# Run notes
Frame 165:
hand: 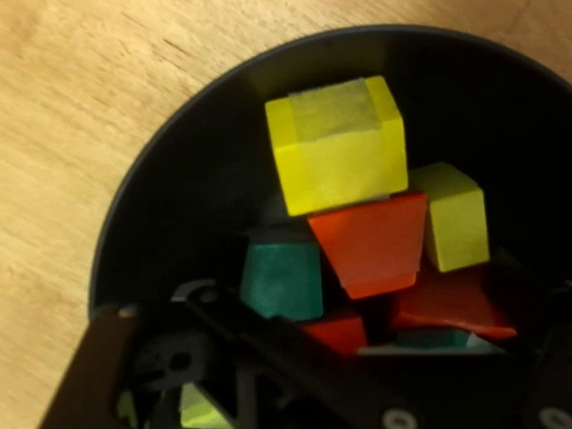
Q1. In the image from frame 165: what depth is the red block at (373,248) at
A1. 14.6 cm

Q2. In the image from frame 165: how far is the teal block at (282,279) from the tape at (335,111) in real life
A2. 6.4 cm

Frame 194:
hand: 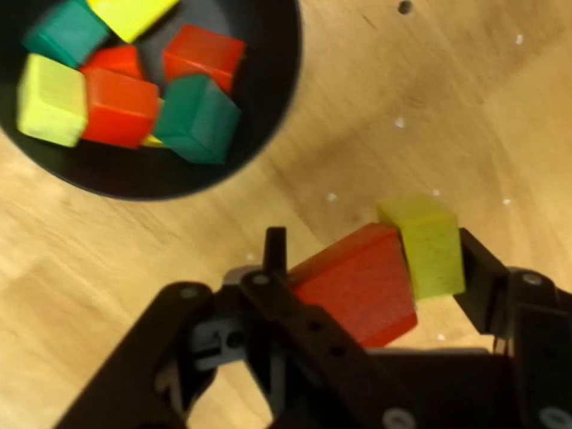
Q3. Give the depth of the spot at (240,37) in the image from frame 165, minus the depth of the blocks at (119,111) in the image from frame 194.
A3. -7.8 cm

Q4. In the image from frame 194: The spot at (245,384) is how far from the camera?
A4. 37.6 cm

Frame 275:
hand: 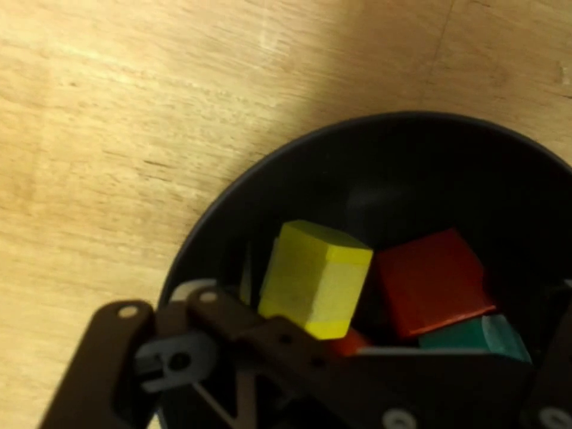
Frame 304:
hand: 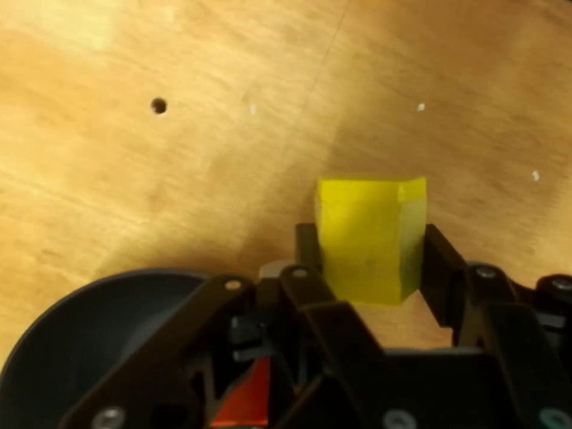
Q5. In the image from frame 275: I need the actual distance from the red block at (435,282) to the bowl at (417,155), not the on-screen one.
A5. 5.5 cm

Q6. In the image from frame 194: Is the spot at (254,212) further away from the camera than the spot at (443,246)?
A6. yes

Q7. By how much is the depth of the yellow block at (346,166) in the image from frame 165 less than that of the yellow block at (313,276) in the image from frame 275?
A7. 3.2 cm

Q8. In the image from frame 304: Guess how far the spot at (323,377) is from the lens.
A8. 8.7 cm

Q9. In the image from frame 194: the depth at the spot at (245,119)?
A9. 27.9 cm

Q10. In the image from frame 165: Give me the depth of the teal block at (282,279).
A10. 16.0 cm

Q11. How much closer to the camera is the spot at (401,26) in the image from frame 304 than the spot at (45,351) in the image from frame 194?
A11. 9.0 cm

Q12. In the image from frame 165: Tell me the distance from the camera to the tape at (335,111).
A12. 13.0 cm

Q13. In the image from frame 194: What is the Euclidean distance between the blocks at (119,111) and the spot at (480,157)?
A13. 25.5 cm

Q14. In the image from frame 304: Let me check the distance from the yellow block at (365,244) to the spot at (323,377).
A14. 6.9 cm

